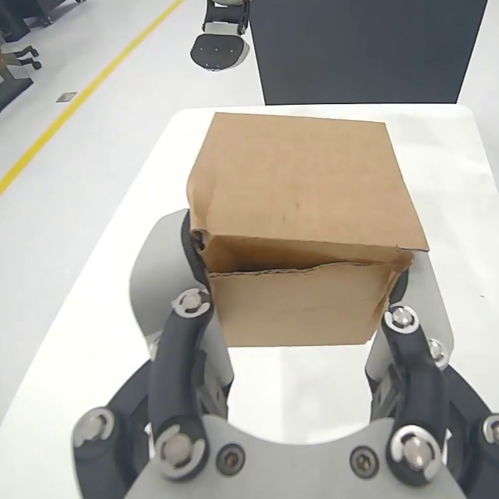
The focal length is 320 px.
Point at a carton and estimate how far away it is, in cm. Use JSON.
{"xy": [298, 217], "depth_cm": 10.3}
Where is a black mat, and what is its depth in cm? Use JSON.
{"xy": [376, 19], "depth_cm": 95.2}
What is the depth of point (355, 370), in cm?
33.2
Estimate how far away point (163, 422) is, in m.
0.06
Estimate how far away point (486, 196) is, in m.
0.45
